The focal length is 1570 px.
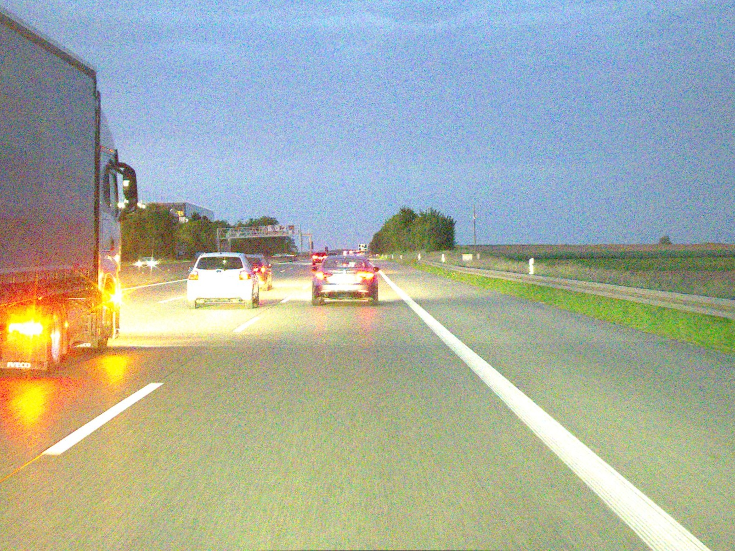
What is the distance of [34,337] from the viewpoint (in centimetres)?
1752

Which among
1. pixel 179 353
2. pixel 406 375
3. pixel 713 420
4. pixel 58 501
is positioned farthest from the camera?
pixel 179 353

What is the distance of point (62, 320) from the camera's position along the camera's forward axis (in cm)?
1951

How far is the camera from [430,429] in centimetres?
1348

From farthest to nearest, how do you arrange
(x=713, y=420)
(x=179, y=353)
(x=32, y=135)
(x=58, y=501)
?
(x=179, y=353), (x=32, y=135), (x=713, y=420), (x=58, y=501)

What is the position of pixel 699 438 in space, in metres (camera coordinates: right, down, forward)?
(2.71, 1.32, 12.83)

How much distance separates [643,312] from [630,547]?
25.9 meters

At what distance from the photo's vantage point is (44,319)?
18.0m

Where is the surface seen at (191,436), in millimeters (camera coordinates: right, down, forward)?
(-1433, 1302, 12804)

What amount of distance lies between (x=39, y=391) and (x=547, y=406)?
214 inches

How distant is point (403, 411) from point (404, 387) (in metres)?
2.74

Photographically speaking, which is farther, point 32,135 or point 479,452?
point 32,135

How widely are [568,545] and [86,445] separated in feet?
16.6

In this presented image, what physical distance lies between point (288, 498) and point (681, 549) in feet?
8.75

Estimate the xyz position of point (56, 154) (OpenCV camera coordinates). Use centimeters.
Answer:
(-361, -139, 1825)

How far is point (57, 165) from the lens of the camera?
18.3 meters

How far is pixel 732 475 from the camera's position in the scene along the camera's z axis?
35.1 ft

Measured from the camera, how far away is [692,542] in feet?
26.8

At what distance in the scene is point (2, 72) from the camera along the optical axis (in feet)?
52.3

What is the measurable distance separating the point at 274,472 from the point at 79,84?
990 cm

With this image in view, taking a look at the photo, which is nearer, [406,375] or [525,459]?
[525,459]

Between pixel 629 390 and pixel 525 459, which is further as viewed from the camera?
pixel 629 390

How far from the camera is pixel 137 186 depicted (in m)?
22.7
